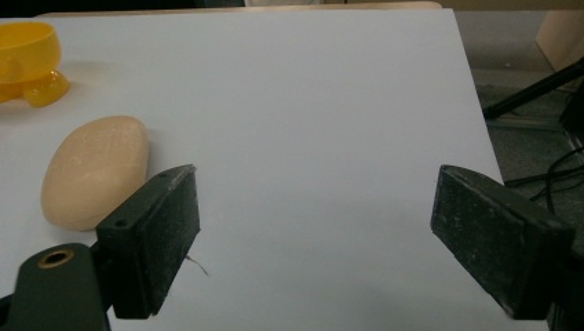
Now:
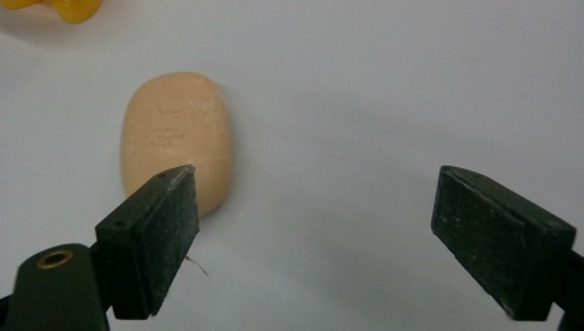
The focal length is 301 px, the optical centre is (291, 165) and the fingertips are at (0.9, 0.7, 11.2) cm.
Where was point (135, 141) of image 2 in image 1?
[59, 162]
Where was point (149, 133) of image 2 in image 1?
[72, 154]
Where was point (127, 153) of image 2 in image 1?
[51, 172]
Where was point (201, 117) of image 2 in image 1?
[120, 139]
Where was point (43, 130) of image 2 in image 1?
out of view
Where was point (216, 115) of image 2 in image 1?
[135, 137]
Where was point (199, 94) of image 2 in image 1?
[122, 125]
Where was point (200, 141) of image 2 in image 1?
[115, 154]
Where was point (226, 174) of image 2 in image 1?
[136, 179]
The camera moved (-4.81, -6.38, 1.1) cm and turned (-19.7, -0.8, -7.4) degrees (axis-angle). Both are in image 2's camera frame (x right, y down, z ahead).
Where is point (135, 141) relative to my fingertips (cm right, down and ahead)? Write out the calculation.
In image 1: (59, 162)
Lens distortion: small
Corrected for the turn = (59, 162) rotated by (19.7, 0.8, 7.4) degrees = (56, 22)
Parallax in y = 22 - 141 = -119 px
Pixels from centre = 22 - 165 = -143 px
Depth = (focal length * move down - pixels from centre * move ahead) / parallax = (301 * (-6.38) - (-143) * 1.1) / (-119) = (-1920.38 - (-157.3)) / (-119) = -1763.08 / (-119) = 14.8 cm
Right of the camera = (x - centre x) * depth / focal length = (135 - 291) * 14.8 / 301 = -7.7 cm
Down from the camera = (y - centre y) * depth / focal length = (141 - 165) * 14.8 / 301 = -1.2 cm
Offset = (right, down, depth) - fingertips = (-7.7, -1.2, 14.8) - (0.9, 0.7, 11.2) = (-8.6, -1.9, 3.6) cm
Between the fingers? no
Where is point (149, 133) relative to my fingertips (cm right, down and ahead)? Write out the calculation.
In image 1: (72, 154)
Lens distortion: small
Corrected for the turn = (72, 154) rotated by (19.7, 0.8, 7.4) degrees = (69, 14)
Parallax in y = 14 - 133 = -119 px
Pixels from centre = 14 - 165 = -151 px
Depth = (focal length * move down - pixels from centre * move ahead) / parallax = (301 * (-6.38) - (-151) * 1.1) / (-119) = (-1920.38 - (-166.1)) / (-119) = -1754.28 / (-119) = 14.7 cm
Right of the camera = (x - centre x) * depth / focal length = (149 - 291) * 14.7 / 301 = -6.9 cm
Down from the camera = (y - centre y) * depth / focal length = (133 - 165) * 14.7 / 301 = -1.6 cm
Offset = (right, down, depth) - fingertips = (-6.9, -1.6, 14.7) - (0.9, 0.7, 11.2) = (-7.8, -2.3, 3.5) cm
Between the fingers? no
